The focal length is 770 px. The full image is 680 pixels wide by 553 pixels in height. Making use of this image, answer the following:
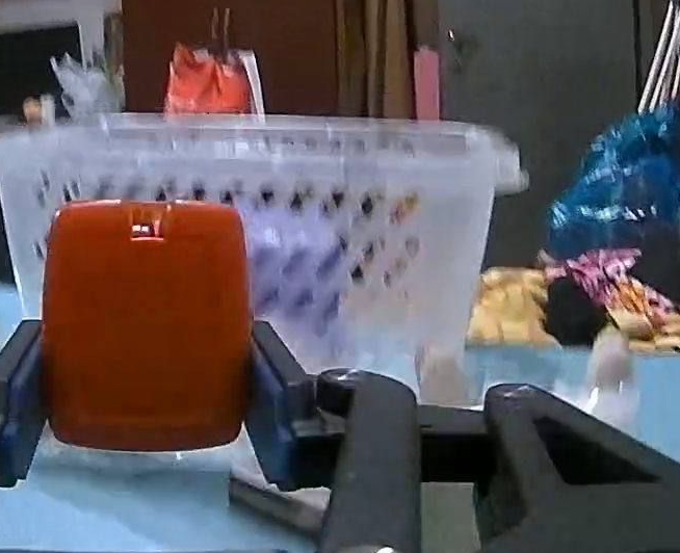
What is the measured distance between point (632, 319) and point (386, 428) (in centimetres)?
115.9

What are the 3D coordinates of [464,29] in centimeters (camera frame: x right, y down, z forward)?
(45.3, -82.5, 255.9)

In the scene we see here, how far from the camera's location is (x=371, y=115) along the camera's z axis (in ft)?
8.782

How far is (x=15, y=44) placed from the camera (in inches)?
108.58

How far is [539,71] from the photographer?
8.418 ft

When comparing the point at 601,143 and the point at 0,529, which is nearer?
the point at 0,529

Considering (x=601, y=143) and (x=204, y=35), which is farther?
(x=204, y=35)

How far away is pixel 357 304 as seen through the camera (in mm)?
354

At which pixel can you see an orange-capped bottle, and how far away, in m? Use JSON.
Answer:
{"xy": [146, 323], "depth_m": 0.128}

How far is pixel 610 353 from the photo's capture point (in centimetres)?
29.5

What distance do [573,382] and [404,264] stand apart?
0.143 m

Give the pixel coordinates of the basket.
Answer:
[260, 230]

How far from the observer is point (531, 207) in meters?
2.668

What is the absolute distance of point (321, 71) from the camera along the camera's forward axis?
2.407 m

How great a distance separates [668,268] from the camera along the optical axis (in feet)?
4.079

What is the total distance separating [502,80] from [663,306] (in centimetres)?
159.5

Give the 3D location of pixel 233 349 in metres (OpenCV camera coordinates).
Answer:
(-0.018, 0.013, 0.132)

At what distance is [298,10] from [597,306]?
1552 mm

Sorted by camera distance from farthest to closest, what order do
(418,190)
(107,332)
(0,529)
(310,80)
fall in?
(310,80) → (418,190) → (0,529) → (107,332)
